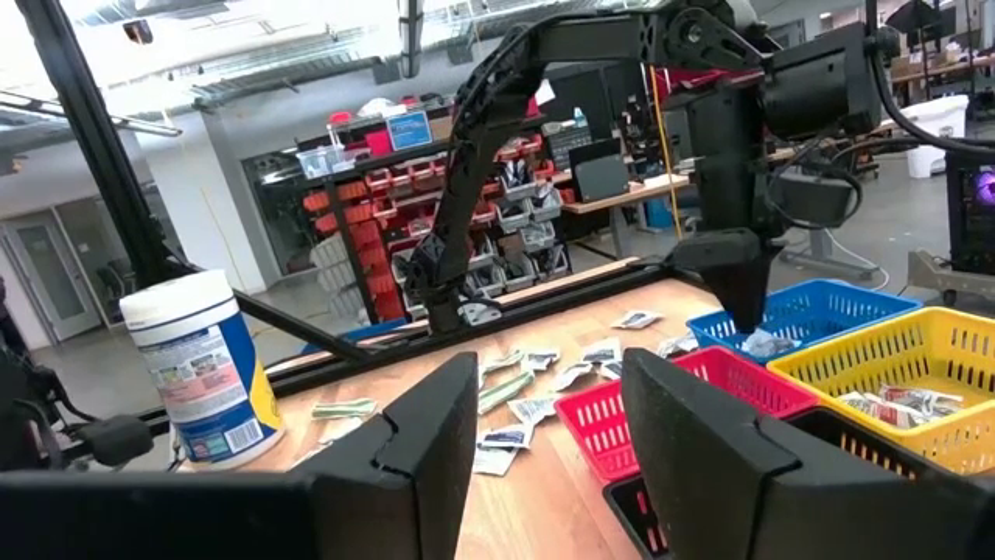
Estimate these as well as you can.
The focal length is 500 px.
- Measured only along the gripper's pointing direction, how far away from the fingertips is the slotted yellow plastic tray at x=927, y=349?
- 9.9 in
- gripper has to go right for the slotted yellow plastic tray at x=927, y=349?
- Yes
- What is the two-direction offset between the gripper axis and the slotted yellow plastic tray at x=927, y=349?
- Right 12.8 in / down 5.1 in
